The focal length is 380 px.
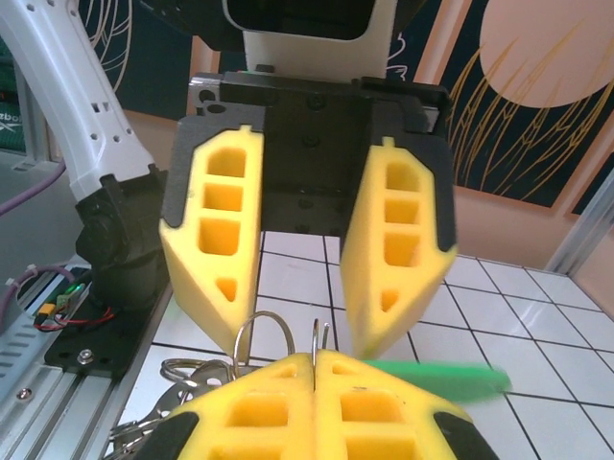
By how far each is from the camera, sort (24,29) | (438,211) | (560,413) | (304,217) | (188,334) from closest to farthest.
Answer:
(438,211) < (304,217) < (24,29) < (188,334) < (560,413)

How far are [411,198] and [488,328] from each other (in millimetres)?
503

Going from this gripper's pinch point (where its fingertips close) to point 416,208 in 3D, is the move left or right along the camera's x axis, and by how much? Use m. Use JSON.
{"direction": "right", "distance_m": 0.031}

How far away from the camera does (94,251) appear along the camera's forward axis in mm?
341

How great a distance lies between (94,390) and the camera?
1.072ft

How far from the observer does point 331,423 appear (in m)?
0.06

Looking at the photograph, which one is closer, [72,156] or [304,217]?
[304,217]

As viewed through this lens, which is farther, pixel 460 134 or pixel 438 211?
pixel 460 134

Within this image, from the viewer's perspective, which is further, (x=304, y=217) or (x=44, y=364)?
(x=44, y=364)

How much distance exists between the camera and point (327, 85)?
0.447 feet

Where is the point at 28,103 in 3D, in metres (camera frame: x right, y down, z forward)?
(-0.439, -0.205, 0.591)

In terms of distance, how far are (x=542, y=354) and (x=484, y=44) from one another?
1.537 feet

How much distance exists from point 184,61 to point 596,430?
2.385 feet

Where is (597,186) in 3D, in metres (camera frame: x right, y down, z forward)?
(0.551, -0.090, 0.711)

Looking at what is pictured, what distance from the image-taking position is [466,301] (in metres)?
0.58

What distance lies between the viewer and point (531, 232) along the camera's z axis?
0.76 metres

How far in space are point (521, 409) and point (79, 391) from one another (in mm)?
452

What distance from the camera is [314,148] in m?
0.14

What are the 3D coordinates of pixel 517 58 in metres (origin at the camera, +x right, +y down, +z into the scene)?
(0.336, -0.279, 0.597)

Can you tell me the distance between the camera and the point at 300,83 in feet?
0.44

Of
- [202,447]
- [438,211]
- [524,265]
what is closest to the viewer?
[202,447]

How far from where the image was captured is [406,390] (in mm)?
70

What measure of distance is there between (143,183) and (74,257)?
19.1 cm

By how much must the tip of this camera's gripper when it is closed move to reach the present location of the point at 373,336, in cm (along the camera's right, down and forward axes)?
(1.5, -0.8, 0.4)

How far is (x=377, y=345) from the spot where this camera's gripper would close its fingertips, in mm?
18

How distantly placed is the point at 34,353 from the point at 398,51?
23.86 inches

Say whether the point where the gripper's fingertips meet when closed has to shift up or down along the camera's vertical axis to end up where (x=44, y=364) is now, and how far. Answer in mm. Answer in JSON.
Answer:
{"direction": "down", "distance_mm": 82}
